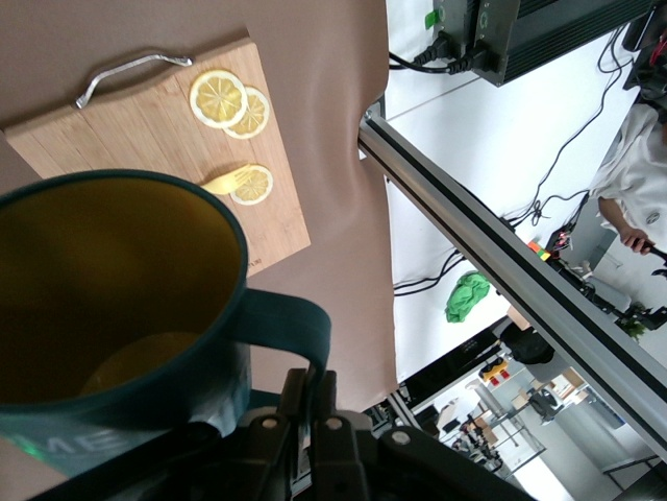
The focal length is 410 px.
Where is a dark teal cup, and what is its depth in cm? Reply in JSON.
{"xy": [130, 317], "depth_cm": 17.5}
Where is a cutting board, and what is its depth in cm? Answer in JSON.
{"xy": [144, 127], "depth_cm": 39.8}
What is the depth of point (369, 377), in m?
1.286
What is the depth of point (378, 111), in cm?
54.7
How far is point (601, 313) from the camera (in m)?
0.348
